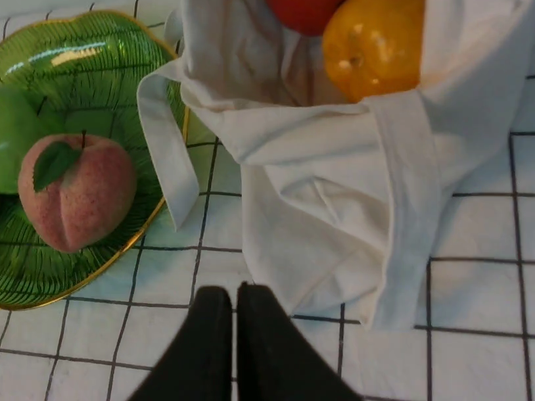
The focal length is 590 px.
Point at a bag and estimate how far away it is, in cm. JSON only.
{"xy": [338, 190], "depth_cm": 37.9}
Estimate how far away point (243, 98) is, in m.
0.405
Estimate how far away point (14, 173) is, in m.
0.394
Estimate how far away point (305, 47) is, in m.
0.442
